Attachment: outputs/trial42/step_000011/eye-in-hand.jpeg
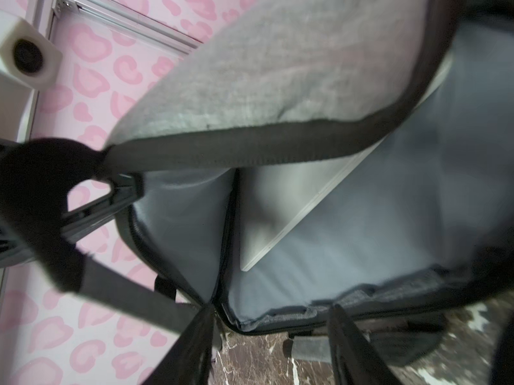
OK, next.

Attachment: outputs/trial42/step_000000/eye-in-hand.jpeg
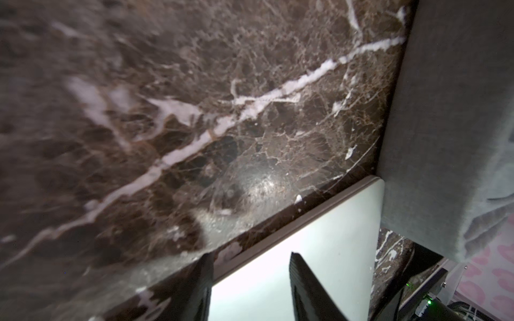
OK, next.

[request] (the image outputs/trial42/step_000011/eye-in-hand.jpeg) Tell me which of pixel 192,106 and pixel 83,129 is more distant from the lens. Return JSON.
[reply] {"result": "pixel 83,129"}
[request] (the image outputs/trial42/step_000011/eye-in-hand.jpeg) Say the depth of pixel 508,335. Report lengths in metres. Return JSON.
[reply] {"result_m": 0.106}
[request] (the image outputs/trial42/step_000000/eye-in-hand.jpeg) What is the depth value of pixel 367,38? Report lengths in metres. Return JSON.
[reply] {"result_m": 0.109}
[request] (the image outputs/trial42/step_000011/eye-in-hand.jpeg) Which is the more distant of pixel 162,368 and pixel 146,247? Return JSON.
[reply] {"result": "pixel 146,247"}
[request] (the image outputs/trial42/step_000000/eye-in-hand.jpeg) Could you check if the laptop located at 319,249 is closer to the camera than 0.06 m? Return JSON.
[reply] {"result": false}
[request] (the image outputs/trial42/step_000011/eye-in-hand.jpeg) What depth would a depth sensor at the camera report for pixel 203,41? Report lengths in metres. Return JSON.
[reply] {"result_m": 0.533}
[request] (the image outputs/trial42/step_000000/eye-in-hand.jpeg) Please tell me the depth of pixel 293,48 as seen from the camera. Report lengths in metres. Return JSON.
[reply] {"result_m": 0.090}
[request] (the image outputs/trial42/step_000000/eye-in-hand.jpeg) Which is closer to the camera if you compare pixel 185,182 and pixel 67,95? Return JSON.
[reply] {"result": "pixel 67,95"}
